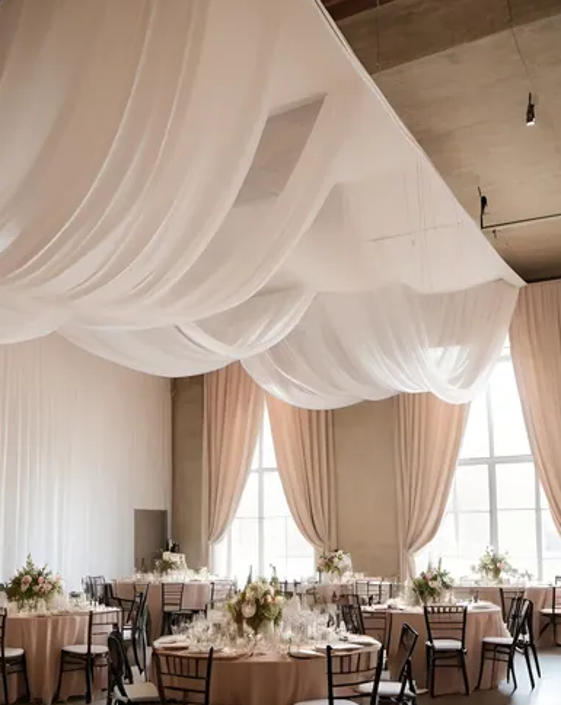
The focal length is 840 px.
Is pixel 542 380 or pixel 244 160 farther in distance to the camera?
pixel 542 380

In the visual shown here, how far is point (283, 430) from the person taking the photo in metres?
15.9

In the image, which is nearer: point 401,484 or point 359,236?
point 359,236

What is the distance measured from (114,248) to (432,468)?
10143 millimetres

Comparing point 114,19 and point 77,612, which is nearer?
point 114,19

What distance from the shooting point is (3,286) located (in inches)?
234

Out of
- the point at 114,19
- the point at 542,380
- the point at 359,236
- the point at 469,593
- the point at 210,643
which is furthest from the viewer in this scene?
the point at 542,380

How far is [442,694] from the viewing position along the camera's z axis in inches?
307

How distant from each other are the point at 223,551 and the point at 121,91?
13184 millimetres

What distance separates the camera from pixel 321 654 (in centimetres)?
546

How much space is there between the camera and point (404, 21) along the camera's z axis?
7.60m

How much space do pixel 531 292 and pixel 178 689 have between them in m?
11.1

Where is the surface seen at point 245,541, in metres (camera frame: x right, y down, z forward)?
(-0.69, 3.75, 16.62)

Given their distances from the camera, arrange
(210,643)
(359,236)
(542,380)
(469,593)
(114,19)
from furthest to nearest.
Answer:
(542,380) > (469,593) > (359,236) > (210,643) > (114,19)

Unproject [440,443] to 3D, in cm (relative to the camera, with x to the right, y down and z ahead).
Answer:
(276, 157, 1462)

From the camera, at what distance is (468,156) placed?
978 centimetres

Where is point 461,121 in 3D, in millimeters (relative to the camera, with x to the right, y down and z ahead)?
(1888, -2416, 8939)

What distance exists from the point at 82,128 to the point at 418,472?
11080mm

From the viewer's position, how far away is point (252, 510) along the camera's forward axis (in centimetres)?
1667

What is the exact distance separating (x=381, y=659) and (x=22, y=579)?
4280 mm

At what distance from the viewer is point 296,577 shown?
1566cm

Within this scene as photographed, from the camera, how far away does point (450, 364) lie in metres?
10.3

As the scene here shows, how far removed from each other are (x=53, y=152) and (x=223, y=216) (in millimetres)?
1186
